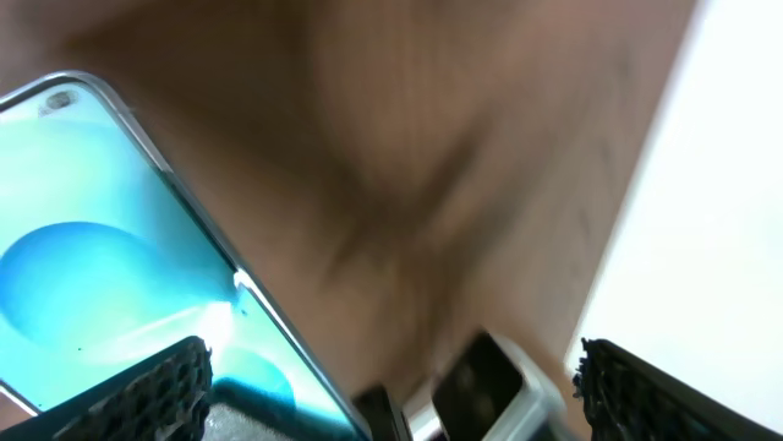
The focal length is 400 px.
[request] How far must the end effector travel sideways and vertically to aim directly at the phone located at x=126, y=277, in cm? Use a full sentence.
[reply] Along its own axes, the gripper should go toward the phone located at x=126, y=277 by 7.3 centimetres left and 1.1 centimetres up.
